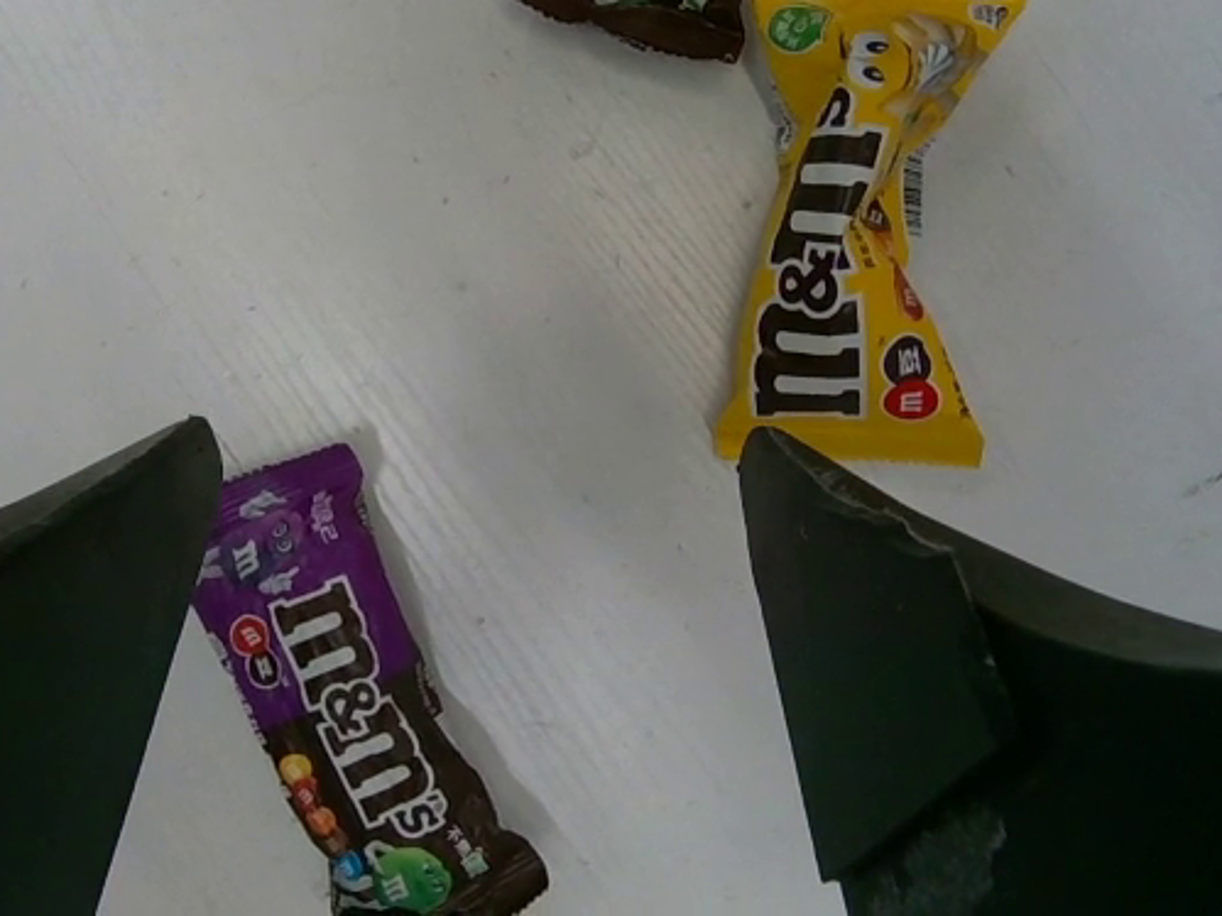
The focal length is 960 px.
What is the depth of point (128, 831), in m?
0.275
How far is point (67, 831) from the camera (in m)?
0.102
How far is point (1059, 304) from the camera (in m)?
0.251
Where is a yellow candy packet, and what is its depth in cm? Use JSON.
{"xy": [877, 28], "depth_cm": 22.0}
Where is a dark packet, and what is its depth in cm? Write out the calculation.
Position in the image: (297, 603)
Edge pixels: (266, 745), (426, 672)
Size in pixels = sqrt((426 - 266)^2 + (745 - 672)^2) = 176 px
Real size ≈ 4.6 cm
Distance = focal length * real size / size in pixels = 960 * 4.6 / 176 = 25.1 cm
